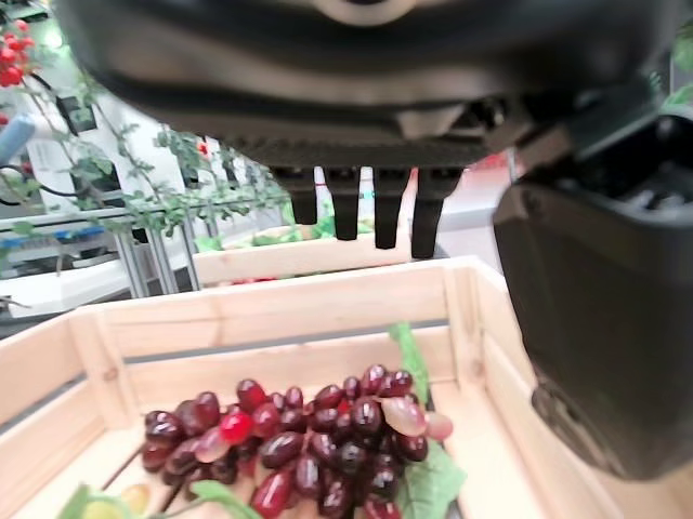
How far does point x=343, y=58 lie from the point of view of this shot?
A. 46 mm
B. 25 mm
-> A.
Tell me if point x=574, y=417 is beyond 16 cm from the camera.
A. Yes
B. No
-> B.
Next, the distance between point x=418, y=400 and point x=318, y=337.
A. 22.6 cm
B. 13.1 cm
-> B.
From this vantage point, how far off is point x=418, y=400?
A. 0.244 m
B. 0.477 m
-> A.
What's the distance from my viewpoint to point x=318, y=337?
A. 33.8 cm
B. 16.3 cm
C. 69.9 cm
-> A.
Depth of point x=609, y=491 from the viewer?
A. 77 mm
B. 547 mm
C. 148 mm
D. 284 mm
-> C.
